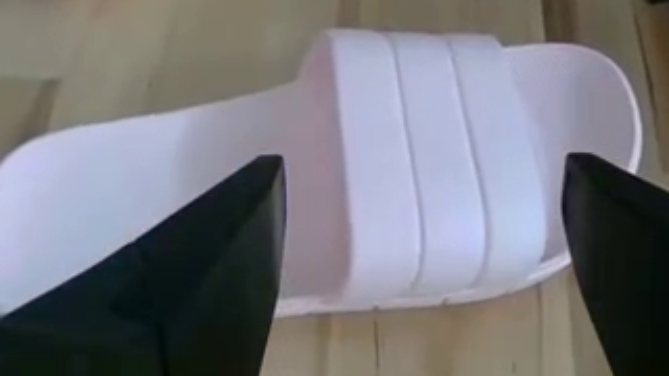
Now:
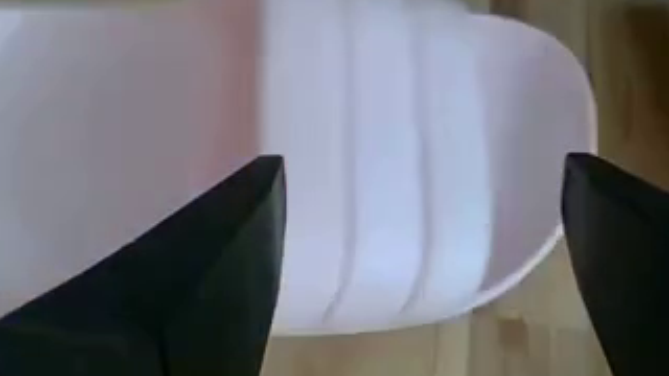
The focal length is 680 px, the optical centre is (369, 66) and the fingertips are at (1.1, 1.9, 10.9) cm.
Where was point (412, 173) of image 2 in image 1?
[466, 175]
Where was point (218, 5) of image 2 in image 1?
[311, 77]
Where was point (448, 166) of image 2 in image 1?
[496, 164]
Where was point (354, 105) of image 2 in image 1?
[412, 132]
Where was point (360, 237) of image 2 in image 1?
[428, 229]
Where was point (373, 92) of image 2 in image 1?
[426, 120]
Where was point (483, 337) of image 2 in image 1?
[578, 310]
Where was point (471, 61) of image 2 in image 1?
[511, 85]
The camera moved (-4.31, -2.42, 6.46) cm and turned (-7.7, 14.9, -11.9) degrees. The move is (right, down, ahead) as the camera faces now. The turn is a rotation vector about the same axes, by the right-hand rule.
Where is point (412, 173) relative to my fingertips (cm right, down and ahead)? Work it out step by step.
In image 1: (466, 175)
Lens distortion: small
Without the rotation = (466, 175) rotated by (7.7, -14.9, 11.9) degrees = (274, 82)
Disparity in x = 274 - 412 = -138 px
Pixels from centre = 274 - 369 = -95 px
Depth = (focal length * move right - pixels from centre * move ahead) / disparity = (680 * (-4.31) - (-95) * 6.46) / (-138) = (-2930.8 - (-613.7)) / (-138) = -2317.1 / (-138) = 16.8 cm
Right of the camera = (x - centre x) * depth / focal length = (412 - 369) * 16.8 / 680 = 1.1 cm
Down from the camera = (y - centre y) * depth / focal length = (173 - 66) * 16.8 / 680 = 2.6 cm
From the fingertips = (right, down, depth) - fingertips = (1.1, 2.6, 16.8) - (1.1, 1.9, 10.9) = (0.0, 0.7, 5.9) cm
Between the fingers? no
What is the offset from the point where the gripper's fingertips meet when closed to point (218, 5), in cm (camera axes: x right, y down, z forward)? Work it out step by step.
In image 1: (311, 77)
Lens distortion: small
Without the rotation = (311, 77) rotated by (7.7, -14.9, 11.9) degrees = (133, -49)
Disparity in x = 133 - 218 = -85 px
Pixels from centre = 133 - 369 = -236 px
Depth = (focal length * move right - pixels from centre * move ahead) / disparity = (680 * (-4.31) - (-236) * 6.46) / (-85) = (-2930.8 - (-1524.56)) / (-85) = -1406.24 / (-85) = 16.5 cm
Right of the camera = (x - centre x) * depth / focal length = (218 - 369) * 16.5 / 680 = -3.7 cm
Down from the camera = (y - centre y) * depth / focal length = (5 - 66) * 16.5 / 680 = -1.5 cm
From the fingertips = (right, down, depth) - fingertips = (-3.7, -1.5, 16.5) - (1.1, 1.9, 10.9) = (-4.8, -3.4, 5.6) cm
Between the fingers? no
